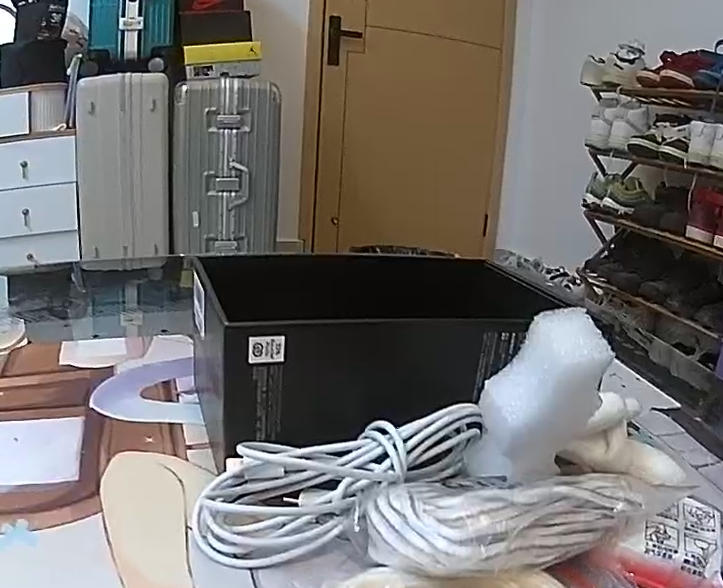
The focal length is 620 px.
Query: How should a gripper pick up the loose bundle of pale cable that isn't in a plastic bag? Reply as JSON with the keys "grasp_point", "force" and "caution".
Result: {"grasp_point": "around the middle, where the strands are gathered together", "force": "gentle but firm enough to hold all the strands", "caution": "lift slowly so that loops don't snag on nearby items or come undone"}
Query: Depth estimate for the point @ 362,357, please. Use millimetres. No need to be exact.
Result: 220
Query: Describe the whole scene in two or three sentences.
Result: A table with a cartoon-like printed covering holds an open black box, coiled pale cables, a clear plastic bag and a white foam piece. Behind it are upright suitcases beside a white chest of drawers and a closed tan door with a dark handle. On the right, a multi-tiered rack is filled with shoes.
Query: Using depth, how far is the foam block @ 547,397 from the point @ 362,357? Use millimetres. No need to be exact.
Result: 68
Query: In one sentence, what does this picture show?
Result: An open black box stands on a table with a colourful printed surface, with bundles of pale cable and a piece of white foam in front of it, in a room with suitcases and a shoe rack.
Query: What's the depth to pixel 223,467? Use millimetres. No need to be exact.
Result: 218
